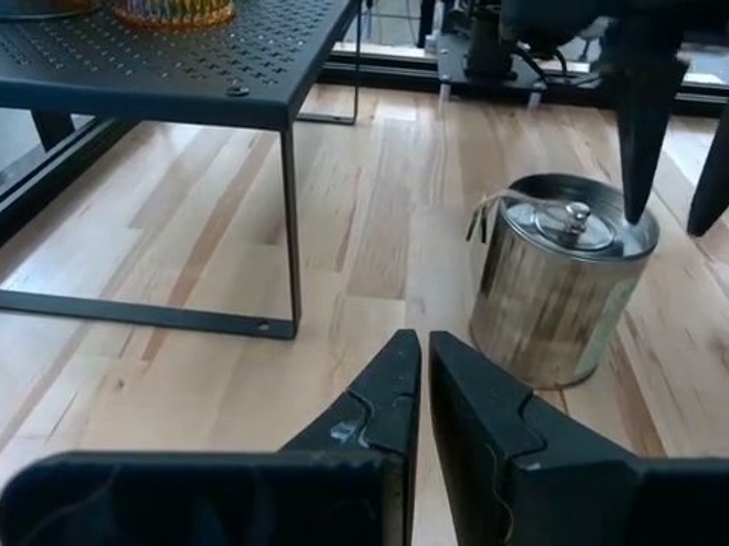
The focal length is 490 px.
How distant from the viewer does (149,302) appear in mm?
305

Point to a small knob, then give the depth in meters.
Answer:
[567,222], 0.230 meters

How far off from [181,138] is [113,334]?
0.26 m

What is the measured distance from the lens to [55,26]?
268 millimetres

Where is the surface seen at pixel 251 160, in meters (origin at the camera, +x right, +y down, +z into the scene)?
(-0.103, -0.103, 0.453)

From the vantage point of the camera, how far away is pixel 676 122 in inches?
22.44

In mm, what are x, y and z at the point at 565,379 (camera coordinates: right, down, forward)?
(109, 58, 262)

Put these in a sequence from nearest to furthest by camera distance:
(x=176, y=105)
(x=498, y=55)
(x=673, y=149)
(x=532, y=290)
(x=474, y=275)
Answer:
1. (x=176, y=105)
2. (x=532, y=290)
3. (x=474, y=275)
4. (x=673, y=149)
5. (x=498, y=55)

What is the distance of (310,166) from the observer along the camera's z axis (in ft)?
1.47

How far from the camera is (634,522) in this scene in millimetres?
35

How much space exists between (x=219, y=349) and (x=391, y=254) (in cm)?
13.7

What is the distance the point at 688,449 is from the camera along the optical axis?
0.24 m

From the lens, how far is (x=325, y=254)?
34.9cm

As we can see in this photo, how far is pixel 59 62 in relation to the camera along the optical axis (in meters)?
0.23

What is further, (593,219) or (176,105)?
(593,219)

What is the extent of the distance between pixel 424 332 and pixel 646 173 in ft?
0.47

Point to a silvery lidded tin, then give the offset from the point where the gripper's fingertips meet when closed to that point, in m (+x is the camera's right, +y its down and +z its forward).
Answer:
[558, 281], offset (0.075, -0.016, 0.113)

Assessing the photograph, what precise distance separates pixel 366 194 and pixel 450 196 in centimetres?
7.1

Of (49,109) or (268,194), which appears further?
(268,194)
